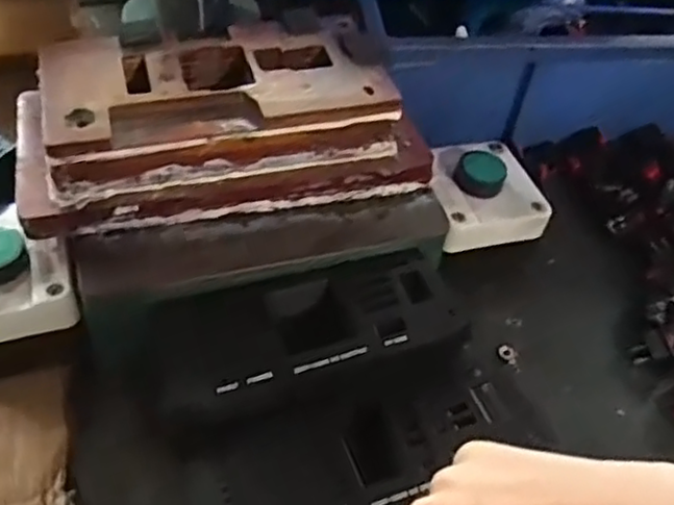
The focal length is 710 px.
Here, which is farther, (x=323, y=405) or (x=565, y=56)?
(x=565, y=56)

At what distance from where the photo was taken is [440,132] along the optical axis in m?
0.504

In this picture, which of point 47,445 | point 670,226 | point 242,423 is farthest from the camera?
point 670,226

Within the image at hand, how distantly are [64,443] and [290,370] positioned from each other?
0.120 meters

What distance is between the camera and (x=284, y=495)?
305 mm

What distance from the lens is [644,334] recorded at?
0.422 m

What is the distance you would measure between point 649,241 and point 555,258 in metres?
0.059

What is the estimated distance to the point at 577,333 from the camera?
426 millimetres

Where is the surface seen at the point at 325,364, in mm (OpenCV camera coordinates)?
(-6, 50, 328)

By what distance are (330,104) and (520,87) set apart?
173 mm

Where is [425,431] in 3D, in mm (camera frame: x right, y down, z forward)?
(40, 80, 332)

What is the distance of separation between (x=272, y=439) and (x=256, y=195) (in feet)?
0.406

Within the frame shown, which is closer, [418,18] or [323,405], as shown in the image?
[323,405]

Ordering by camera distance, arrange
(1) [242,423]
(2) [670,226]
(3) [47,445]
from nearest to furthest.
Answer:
(1) [242,423], (3) [47,445], (2) [670,226]

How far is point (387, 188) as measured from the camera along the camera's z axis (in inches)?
15.28

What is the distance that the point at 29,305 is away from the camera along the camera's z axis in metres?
0.337

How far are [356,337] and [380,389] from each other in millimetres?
26

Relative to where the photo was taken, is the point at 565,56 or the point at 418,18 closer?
the point at 565,56

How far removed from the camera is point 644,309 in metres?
0.427

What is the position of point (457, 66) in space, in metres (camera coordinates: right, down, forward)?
(0.079, -0.123, 0.465)

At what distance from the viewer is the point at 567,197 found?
486 millimetres

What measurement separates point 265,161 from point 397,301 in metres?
0.098

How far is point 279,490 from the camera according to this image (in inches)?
12.04
